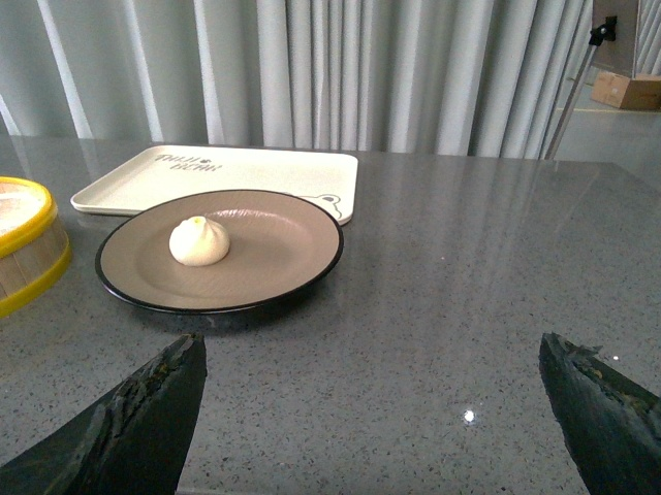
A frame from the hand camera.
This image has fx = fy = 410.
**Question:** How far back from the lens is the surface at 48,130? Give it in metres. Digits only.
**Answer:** 0.842

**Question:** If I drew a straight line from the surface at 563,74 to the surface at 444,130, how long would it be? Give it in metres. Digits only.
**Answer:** 0.215

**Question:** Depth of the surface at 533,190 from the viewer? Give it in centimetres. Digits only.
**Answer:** 64.5

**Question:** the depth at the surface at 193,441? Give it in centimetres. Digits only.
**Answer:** 25.7

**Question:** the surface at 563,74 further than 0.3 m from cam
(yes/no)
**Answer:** yes

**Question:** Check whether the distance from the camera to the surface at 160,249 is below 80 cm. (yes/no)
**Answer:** yes

